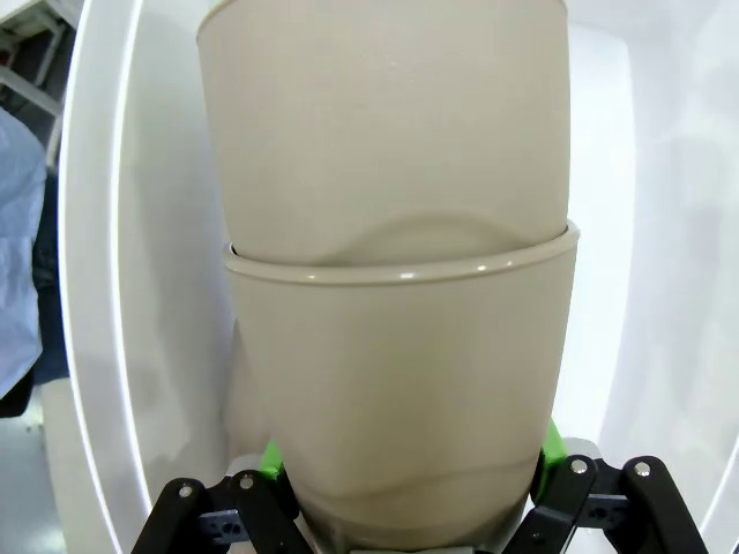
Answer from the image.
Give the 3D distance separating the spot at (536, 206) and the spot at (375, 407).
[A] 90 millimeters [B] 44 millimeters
[B]
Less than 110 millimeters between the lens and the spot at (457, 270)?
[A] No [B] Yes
[B]
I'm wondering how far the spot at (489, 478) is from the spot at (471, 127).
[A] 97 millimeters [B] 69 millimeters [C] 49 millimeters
[B]
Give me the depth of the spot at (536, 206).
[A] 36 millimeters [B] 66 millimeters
[B]
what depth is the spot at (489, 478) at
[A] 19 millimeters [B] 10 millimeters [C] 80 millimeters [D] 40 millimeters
[C]
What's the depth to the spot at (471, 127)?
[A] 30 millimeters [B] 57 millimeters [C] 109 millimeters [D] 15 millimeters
[B]
